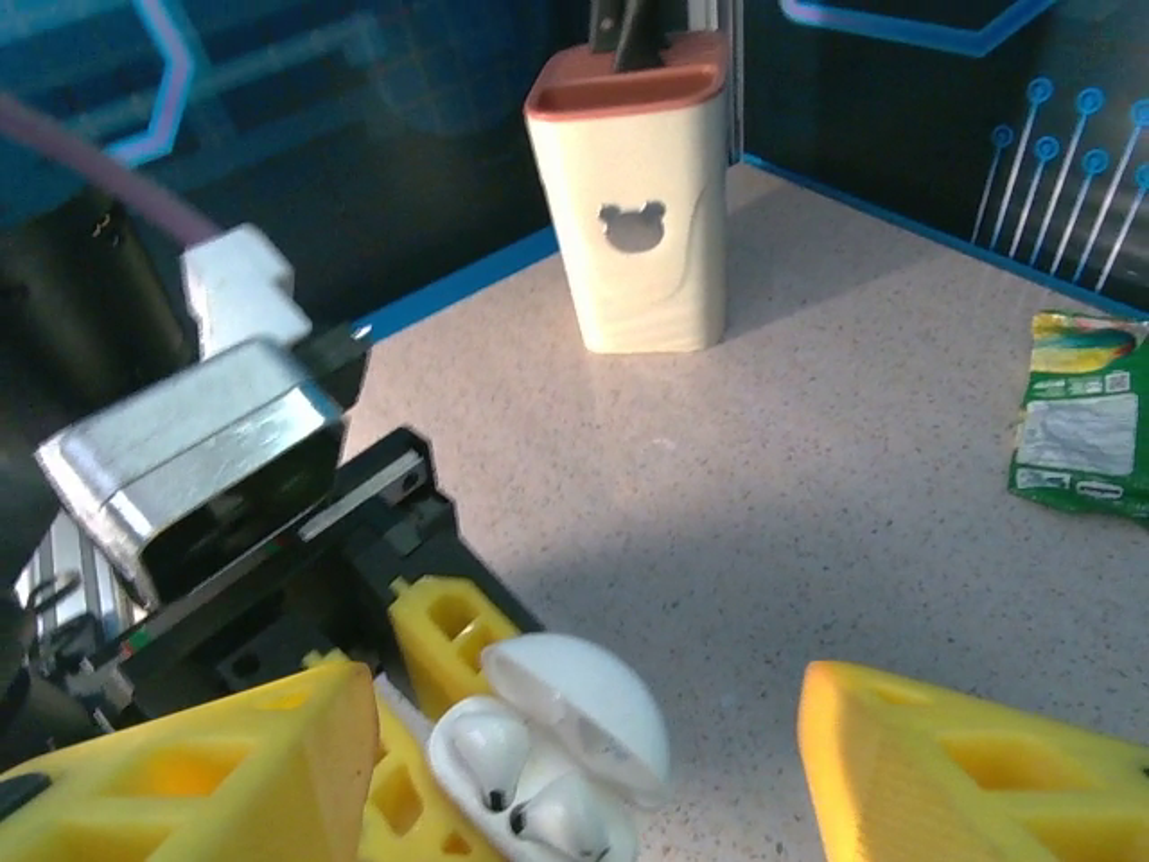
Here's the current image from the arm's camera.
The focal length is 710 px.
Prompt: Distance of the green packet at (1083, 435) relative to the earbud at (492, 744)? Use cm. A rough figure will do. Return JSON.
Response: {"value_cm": 44}

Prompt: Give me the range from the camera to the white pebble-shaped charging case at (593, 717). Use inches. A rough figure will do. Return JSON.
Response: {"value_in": 5}

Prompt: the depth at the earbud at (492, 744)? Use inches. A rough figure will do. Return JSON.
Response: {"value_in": 6}

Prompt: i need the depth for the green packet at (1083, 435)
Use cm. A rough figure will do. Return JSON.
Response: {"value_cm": 43}

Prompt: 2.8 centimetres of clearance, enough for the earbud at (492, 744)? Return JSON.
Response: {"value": true}

